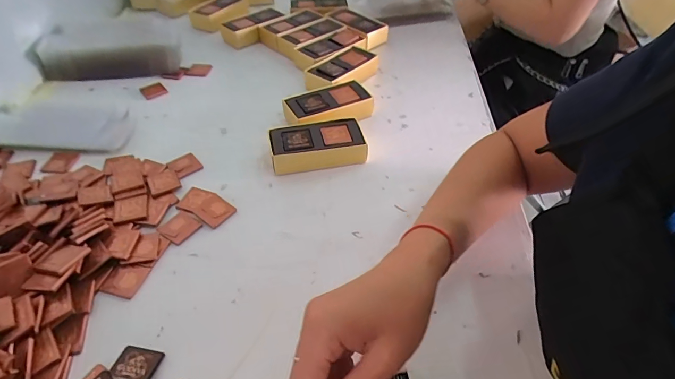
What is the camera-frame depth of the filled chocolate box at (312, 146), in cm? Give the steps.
Edge pixels: (271, 153), (365, 139)
Actual span parallel to the image plane ≈ 11.7 cm
Span in pixels = √((365 - 271)² + (153 - 139)²) = 95 px
Focal length ≈ 400 px
Distance = focal length × actual span / span in pixels = 400 × 11.7 / 95 = 49.3 cm
